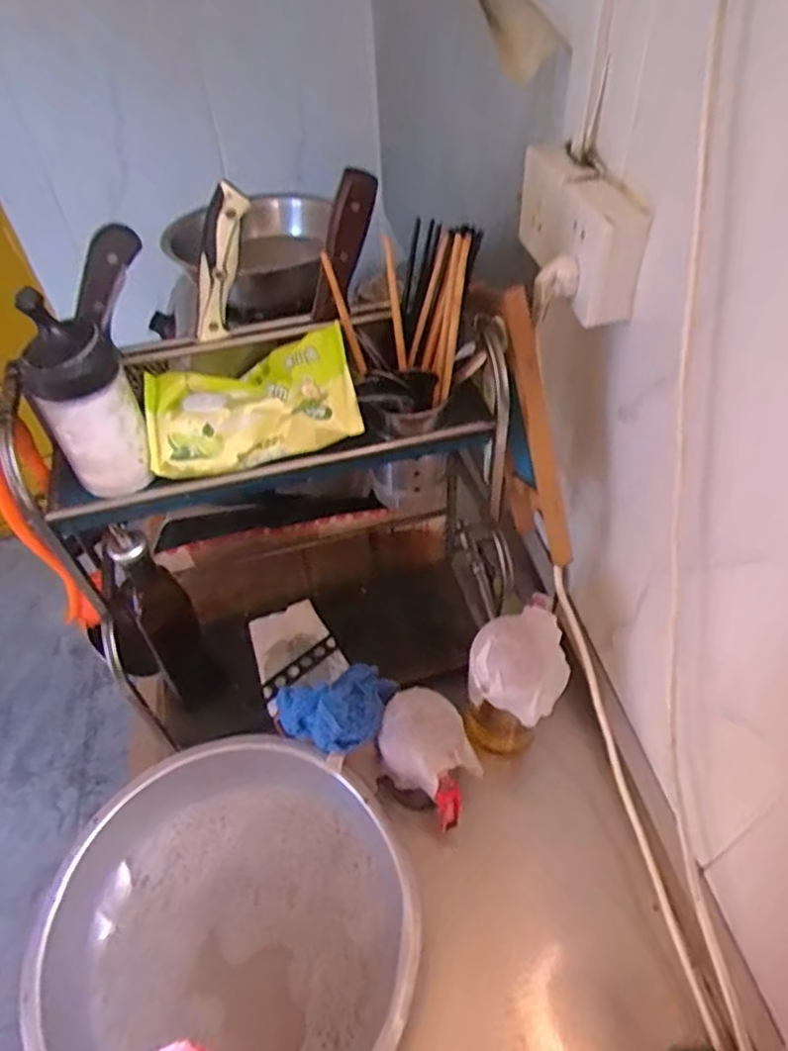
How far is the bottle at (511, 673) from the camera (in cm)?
69.3
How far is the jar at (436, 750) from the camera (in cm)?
68.0
